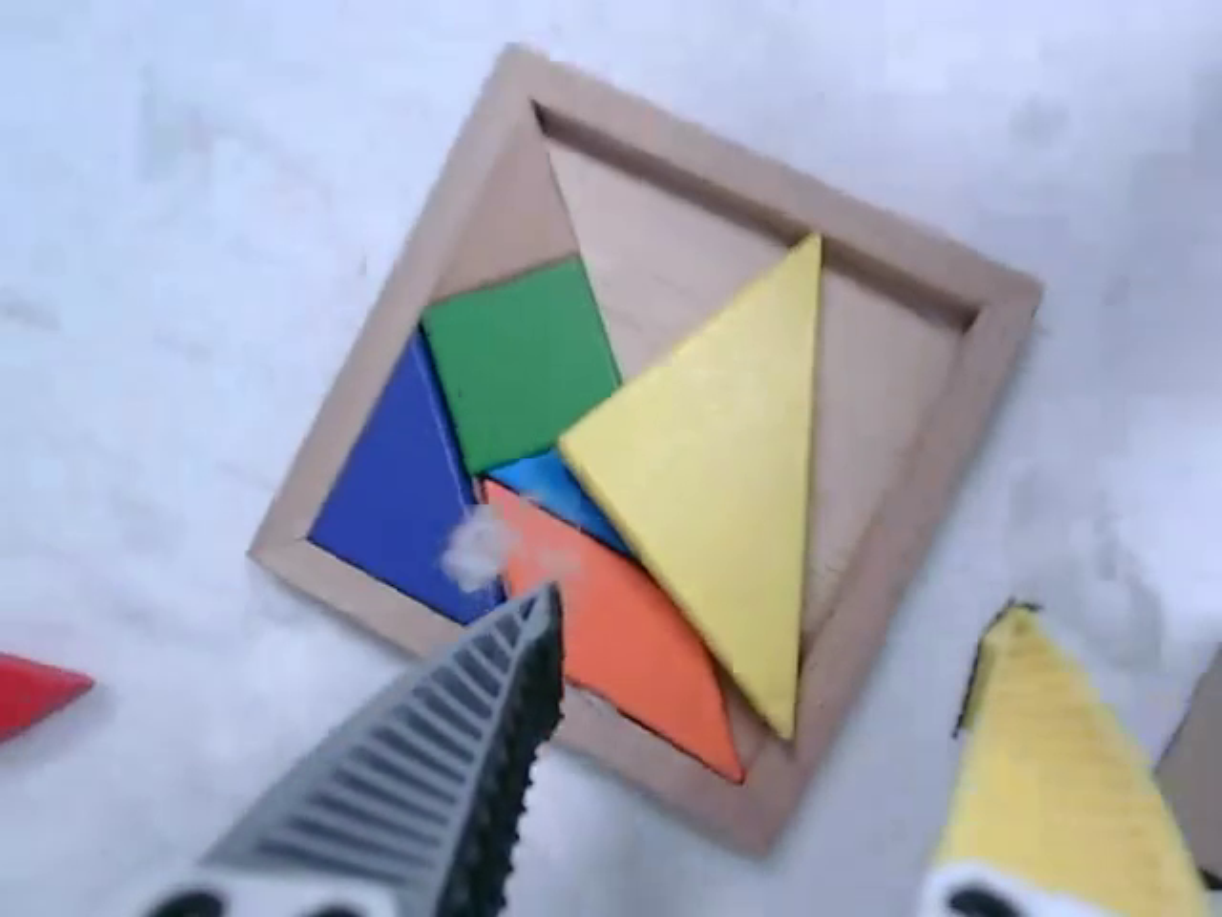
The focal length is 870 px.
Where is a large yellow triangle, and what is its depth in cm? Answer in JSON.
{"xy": [715, 480], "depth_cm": 16.0}
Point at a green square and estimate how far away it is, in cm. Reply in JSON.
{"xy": [522, 360], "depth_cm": 16.5}
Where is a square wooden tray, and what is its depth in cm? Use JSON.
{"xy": [991, 363], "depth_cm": 15.9}
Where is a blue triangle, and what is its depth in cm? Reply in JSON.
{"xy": [394, 488], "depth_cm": 16.7}
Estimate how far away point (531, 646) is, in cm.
11.4
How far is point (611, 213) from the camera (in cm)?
16.4
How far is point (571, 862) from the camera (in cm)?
16.3
